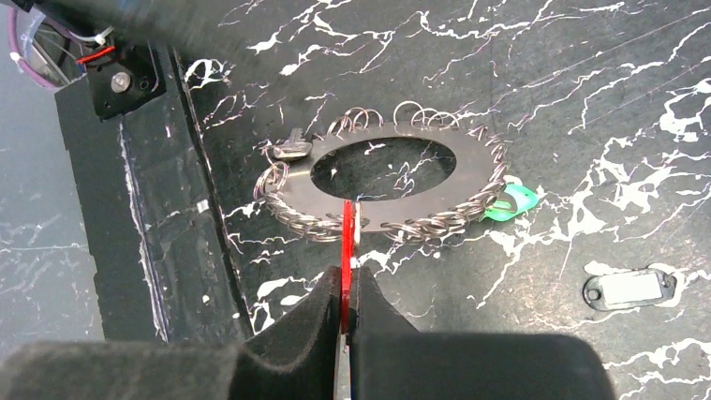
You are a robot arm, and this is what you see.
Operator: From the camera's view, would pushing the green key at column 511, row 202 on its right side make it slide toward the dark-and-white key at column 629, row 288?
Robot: No.
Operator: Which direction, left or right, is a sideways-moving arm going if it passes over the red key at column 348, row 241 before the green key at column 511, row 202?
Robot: Right.
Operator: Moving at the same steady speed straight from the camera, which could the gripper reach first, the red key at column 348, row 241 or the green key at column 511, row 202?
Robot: The red key.
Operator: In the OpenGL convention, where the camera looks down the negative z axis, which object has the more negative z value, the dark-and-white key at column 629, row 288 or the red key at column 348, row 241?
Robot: The dark-and-white key.
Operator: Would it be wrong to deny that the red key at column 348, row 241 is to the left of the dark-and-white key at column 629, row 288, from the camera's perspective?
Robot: Yes.
